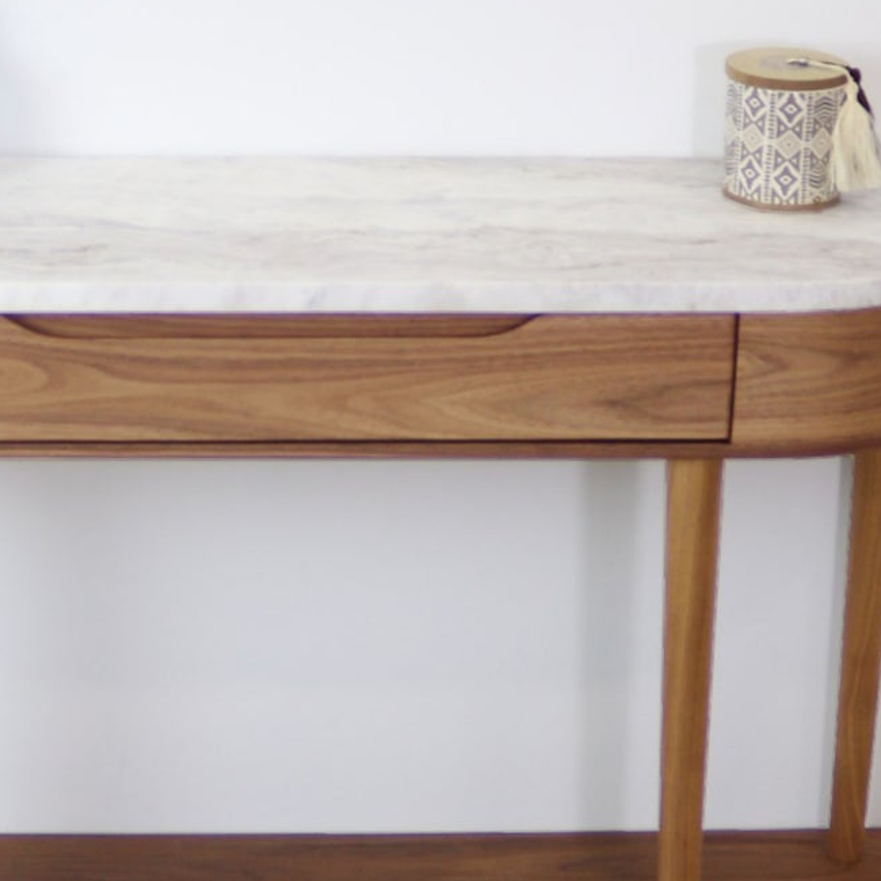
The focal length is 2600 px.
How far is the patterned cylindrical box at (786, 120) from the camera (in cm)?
216.4
